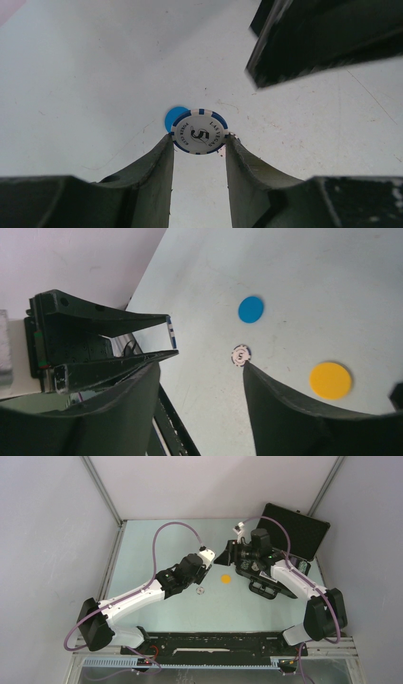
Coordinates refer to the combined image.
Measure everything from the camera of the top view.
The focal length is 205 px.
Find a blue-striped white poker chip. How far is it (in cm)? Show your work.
Pixel: (199, 129)
Edges: (171, 131), (228, 131)
Apparent size = 228 − 171 = 57 px
Actual size ≈ 3.9 cm
Depth = focal length × actual size / apparent size = 205 × 3.9 / 57 = 14.0 cm
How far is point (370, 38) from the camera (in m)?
0.072
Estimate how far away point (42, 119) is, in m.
0.400
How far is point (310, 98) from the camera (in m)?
0.296
